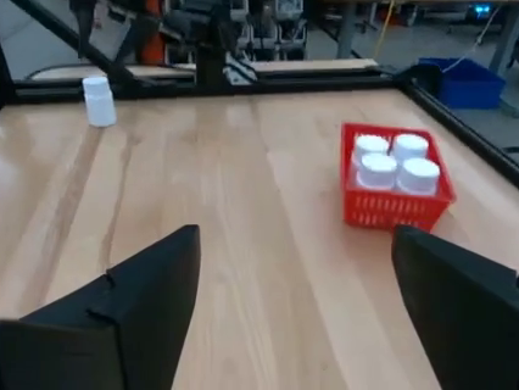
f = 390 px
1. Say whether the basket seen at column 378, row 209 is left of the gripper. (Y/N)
N
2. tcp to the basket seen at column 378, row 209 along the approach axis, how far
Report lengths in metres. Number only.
0.274
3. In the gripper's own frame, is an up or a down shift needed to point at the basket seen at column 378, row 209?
down
